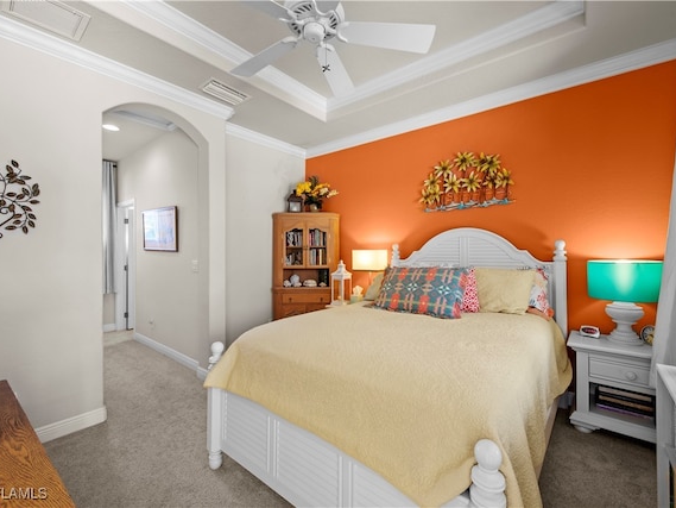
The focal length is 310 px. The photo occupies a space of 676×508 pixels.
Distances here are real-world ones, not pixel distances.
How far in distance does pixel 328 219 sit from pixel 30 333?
2.79m

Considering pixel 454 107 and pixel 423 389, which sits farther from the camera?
pixel 454 107

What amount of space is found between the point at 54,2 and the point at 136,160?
2.98 m

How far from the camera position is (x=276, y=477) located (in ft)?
5.04

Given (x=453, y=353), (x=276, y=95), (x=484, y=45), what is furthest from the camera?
(x=276, y=95)

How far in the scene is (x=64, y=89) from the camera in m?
2.22

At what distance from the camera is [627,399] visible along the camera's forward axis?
1.98 metres

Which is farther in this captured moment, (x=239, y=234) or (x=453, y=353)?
(x=239, y=234)

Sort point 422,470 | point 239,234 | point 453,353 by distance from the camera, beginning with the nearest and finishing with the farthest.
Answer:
point 422,470 < point 453,353 < point 239,234

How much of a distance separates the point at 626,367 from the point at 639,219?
3.46ft

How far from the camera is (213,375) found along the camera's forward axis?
1.76 m

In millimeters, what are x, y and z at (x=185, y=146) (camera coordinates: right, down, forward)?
(-1712, -1209, 3578)

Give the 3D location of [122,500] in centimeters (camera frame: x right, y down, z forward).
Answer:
(-110, 126, 163)

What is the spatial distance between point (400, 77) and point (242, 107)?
5.01 feet

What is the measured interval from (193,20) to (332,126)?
165 cm

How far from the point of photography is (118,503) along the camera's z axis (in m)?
1.61

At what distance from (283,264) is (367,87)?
218 cm

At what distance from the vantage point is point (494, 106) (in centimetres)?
283

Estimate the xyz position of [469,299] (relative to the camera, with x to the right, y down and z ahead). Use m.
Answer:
(1.01, 0.34, 2.36)

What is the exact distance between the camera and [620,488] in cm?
160

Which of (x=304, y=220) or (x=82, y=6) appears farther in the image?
(x=304, y=220)

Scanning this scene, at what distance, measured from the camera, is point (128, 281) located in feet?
16.3

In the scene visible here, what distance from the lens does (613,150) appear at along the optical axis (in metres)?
2.30
